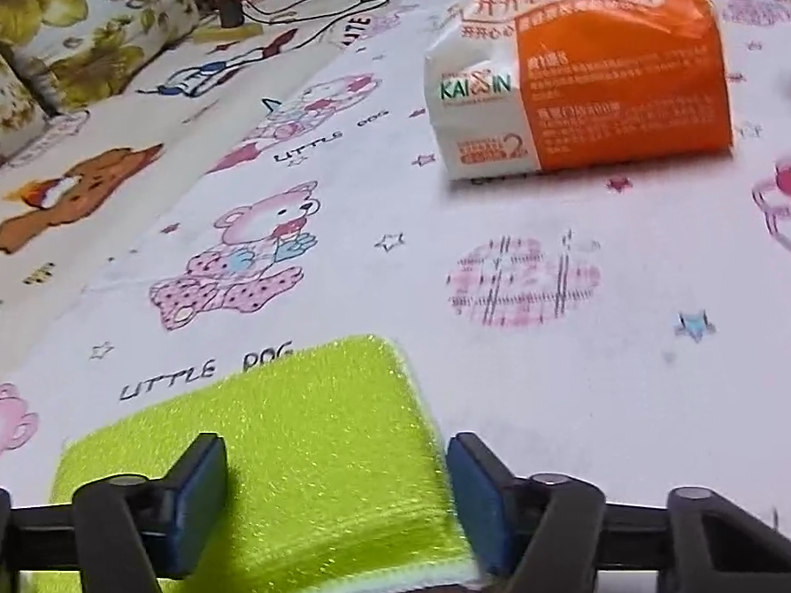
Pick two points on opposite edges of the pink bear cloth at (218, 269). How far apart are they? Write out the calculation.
Physical span ~ 7.3 cm
Edge pixels: (150, 294), (313, 235)
Apparent span = sqrt((313 - 150)**2 + (294 - 235)**2) = 173 px
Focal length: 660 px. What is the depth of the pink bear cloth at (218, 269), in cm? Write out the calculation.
Distance = focal length * physical span / apparent span = 660 * 7.3 / 173 = 27.8 cm
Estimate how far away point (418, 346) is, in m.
0.188
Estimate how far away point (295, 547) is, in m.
0.107
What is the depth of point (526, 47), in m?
0.221
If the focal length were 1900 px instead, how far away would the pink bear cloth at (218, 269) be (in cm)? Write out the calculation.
Distance = focal length * physical span / apparent span = 1900 * 7.3 / 173 = 80.2 cm
